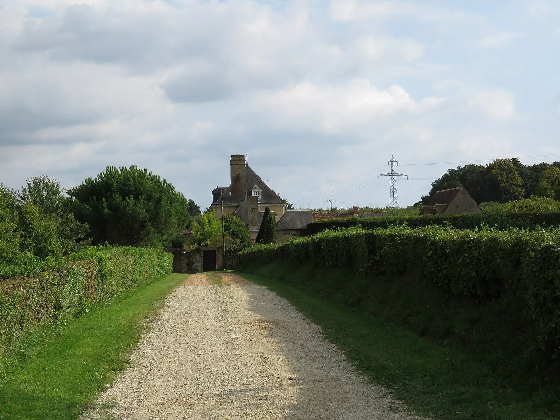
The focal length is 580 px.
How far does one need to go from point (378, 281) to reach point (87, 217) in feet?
120

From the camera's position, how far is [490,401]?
7.16m

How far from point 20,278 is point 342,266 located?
43.1 ft

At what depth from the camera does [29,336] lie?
1090 centimetres

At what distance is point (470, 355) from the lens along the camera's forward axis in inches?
368

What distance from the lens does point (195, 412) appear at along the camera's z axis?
7187 millimetres

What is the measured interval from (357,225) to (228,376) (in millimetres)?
18733

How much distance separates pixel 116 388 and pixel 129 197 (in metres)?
40.6

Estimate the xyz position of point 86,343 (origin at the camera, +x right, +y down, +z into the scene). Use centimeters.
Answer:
(-399, 275, 1193)

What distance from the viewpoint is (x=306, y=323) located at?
14.3 meters

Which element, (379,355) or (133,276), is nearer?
(379,355)

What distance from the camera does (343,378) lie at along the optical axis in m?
8.78

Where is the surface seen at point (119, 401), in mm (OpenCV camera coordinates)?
(-2145, 2562, 7769)

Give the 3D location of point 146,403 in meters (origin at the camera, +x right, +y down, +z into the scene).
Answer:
(-1.75, 2.55, 7.65)

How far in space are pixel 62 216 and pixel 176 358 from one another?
4036 centimetres

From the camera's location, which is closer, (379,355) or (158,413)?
(158,413)

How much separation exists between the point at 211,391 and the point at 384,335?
4781 millimetres

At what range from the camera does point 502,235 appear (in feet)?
33.4

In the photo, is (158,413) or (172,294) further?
(172,294)

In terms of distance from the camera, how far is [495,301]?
1018cm

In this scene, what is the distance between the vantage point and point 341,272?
21.5m

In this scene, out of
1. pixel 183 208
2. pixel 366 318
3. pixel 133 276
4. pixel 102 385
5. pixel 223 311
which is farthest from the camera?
pixel 183 208

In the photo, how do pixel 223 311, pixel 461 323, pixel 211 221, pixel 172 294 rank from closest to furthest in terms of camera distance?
pixel 461 323 < pixel 223 311 < pixel 172 294 < pixel 211 221
